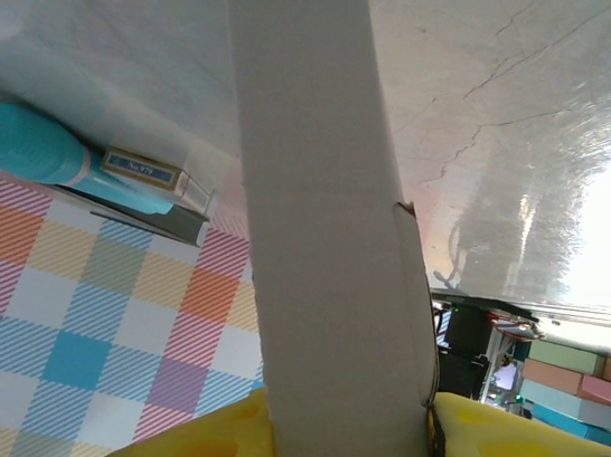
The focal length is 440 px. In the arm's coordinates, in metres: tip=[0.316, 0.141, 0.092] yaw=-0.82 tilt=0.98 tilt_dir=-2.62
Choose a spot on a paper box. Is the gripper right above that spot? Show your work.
Paper box: at (349, 352)
Going straight down, the gripper lands at: (468, 70)
Gap right in the picture ≈ -0.006 m
Gap up in the picture ≈ 0.020 m, ignoring height (the point only appears below the landing spot because of the viewpoint)
Picture right, in the arm's axes = (cos(yaw), sin(yaw)) = (cos(-0.82), sin(-0.82)) = (0.682, -0.731)
Picture up, in the arm's axes = (-sin(yaw), cos(yaw)) = (0.731, 0.682)
Move = gap right * picture right + gap up * picture up = -0.006 * (0.682, -0.731) + 0.020 * (0.731, 0.682) = (0.011, 0.018) m
Goal = tip + move = (0.316, 0.141) + (0.011, 0.018) = (0.327, 0.159) m
Distance to move = sqrt(0.011^2 + 0.018^2) = 0.021 m
Lined up (within 0.02 m)? 0.021 >= 0.02, so no
